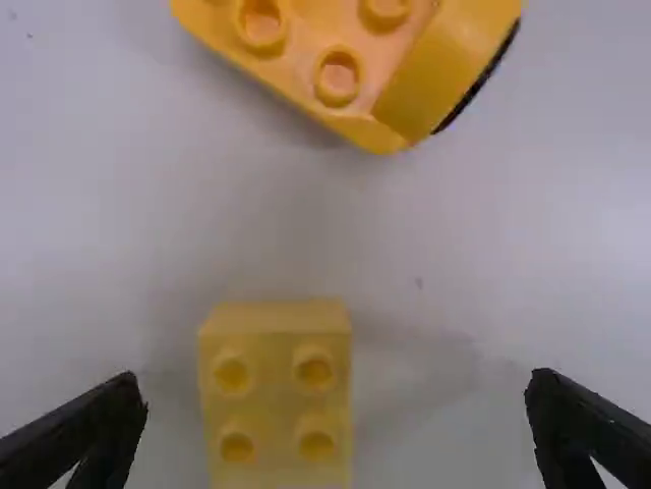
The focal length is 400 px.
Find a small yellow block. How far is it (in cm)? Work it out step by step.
Location: (275, 359)
Edge pixels: (201, 395), (349, 393)
Apparent size = sqrt((349 - 201)^2 + (395 - 393)^2) = 148 px
Actual size ≈ 3.1 cm
Distance from the camera = focal length * actual size / apparent size = 400 * 3.1 / 148 = 8.4 cm
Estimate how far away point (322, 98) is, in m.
0.07
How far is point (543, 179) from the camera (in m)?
0.10
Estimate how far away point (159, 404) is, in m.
0.11
